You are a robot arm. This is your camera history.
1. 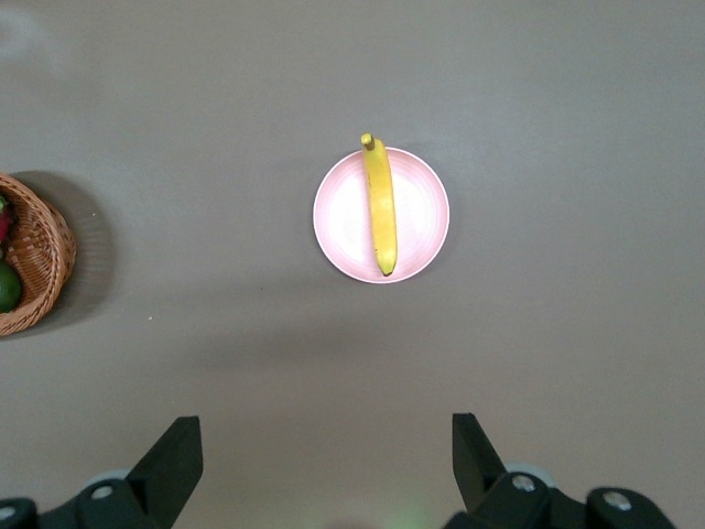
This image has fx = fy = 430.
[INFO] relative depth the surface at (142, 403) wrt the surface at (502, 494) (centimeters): 59.7
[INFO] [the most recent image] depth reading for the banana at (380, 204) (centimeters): 58.3
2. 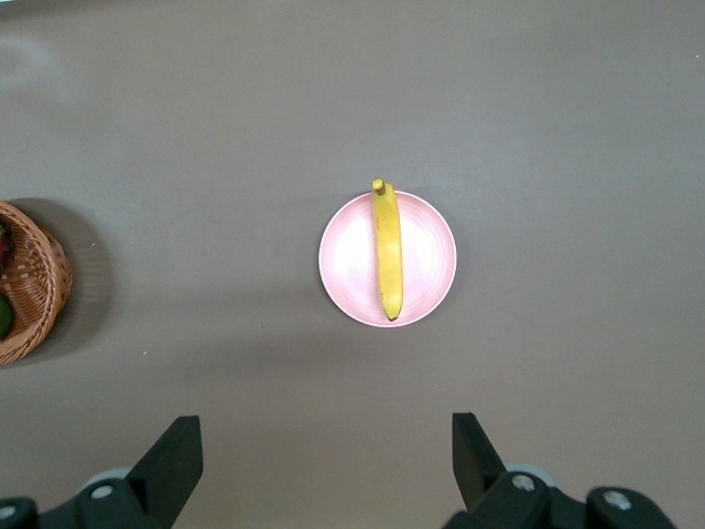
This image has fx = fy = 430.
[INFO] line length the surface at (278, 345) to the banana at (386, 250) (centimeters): 22.3
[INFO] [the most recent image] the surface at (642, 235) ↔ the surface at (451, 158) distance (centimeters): 30.0
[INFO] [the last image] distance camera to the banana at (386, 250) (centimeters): 57.7
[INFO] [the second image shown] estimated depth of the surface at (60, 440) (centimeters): 67.0
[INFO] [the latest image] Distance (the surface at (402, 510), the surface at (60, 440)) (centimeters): 55.2
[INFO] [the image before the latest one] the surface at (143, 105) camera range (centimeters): 63.6
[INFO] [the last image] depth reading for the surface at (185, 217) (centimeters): 63.8
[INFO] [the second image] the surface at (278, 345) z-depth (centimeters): 64.7
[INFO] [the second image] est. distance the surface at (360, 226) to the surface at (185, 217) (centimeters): 26.4
